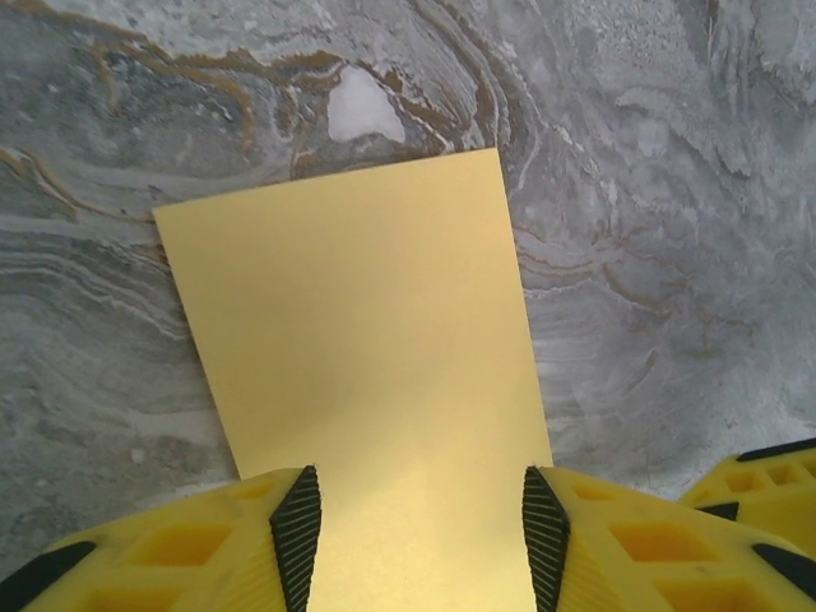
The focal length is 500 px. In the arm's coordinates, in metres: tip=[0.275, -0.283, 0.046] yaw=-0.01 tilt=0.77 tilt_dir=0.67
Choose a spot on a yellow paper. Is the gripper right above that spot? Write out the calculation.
Yellow paper: at (352, 300)
Spot straight below the gripper: (338, 454)
Offset right in the image ≈ 0.004 m
Offset up in the image ≈ 0.036 m
Image right, in the arm's axes = (cos(yaw), sin(yaw)) = (cos(-0.01), sin(-0.01)) = (1.000, -0.010)
Image up, in the arm's axes = (-sin(yaw), cos(yaw)) = (0.010, 1.000)
Move = offset right × image right + offset up × image up = 0.004 × (1.000, -0.010) + 0.036 × (0.010, 1.000) = (0.004, 0.036) m
New position = tip + move = (0.275, -0.283) + (0.004, 0.036) = (0.279, -0.247) m
Length of the move = √(0.004² + 0.036²) = 0.036 m
Lined up (within 0.02 m)? 0.036 ≥ 0.02, so no
